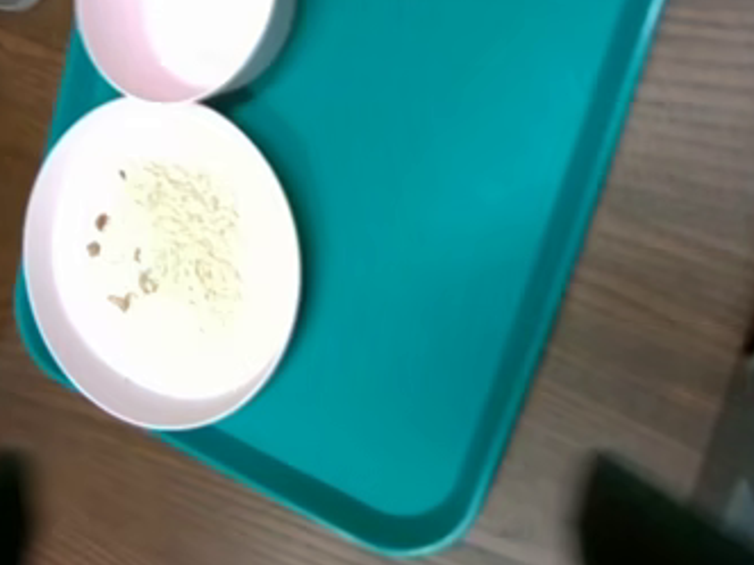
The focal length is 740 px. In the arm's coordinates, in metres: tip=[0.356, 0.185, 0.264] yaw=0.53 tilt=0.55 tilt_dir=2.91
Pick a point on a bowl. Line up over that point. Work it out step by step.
Bowl: pixel (157, 200)
Spot straight below the gripper: (535, 263)
Offset right in the image ≈ -0.206 m
Offset up in the image ≈ 0.024 m
Image right, in the arm's axes = (cos(yaw), sin(yaw)) = (cos(0.53), sin(0.53)) = (0.863, 0.506)
Image up, in the arm's axes = (-sin(yaw), cos(yaw)) = (-0.506, 0.863)
Move = offset right · image right + offset up · image up = -0.206 · (0.863, 0.506) + 0.024 · (-0.506, 0.863) = (-0.190, -0.084) m
Target = tip + move = (0.356, 0.185) + (-0.190, -0.084) = (0.166, 0.101) m
Length of the move = √((-0.190)² + (-0.084)²) = 0.208 m
Already lined up (within 0.02 m)? 0.208 ≥ 0.02, so no
